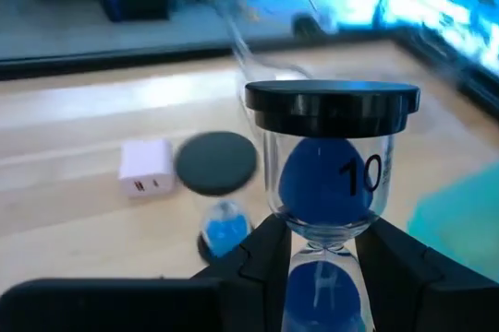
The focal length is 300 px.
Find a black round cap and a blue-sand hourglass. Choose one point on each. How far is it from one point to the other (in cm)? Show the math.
Black round cap: at (304, 107), depth: about 6.7 cm
Blue-sand hourglass: at (331, 121), depth: about 6.7 cm
Offset in the image plane: about 0.7 cm
Depth offset = 6.7 - 6.7 = 0.0 cm
Total distance = sqrt(offset in the image plane^2 + depth offset^2) = sqrt(0.7^2 + 0.0^2) = 0.7 cm
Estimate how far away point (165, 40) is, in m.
2.257
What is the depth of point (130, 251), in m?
0.230
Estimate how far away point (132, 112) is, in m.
0.343
